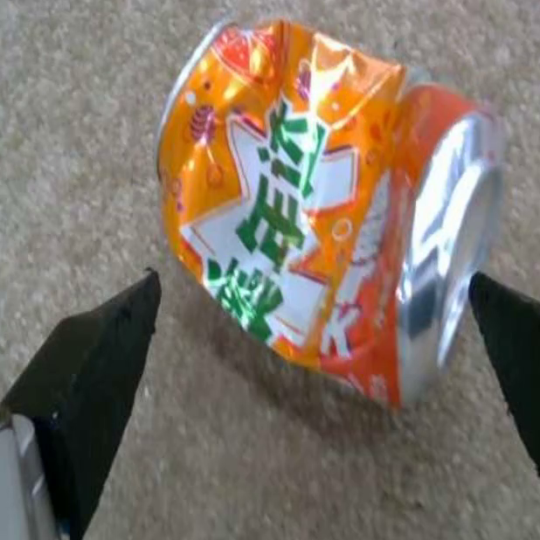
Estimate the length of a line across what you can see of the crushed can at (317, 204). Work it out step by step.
True span ≈ 10.8 cm
Opposite edges: (158, 141), (478, 269)
Span in the image = √((478 − 158)² + (269 − 141)²) = 345 px
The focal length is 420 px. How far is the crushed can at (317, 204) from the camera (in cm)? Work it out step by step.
Depth = focal length × true span ÷ span in the image = 420 × 10.8 ÷ 345 = 13.1 cm
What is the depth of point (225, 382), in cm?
15.4
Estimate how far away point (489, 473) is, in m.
0.131
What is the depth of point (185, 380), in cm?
15.7
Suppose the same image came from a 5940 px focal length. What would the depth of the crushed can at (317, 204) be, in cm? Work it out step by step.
Depth = focal length × true span ÷ span in the image = 5940 × 10.8 ÷ 345 = 185.9 cm
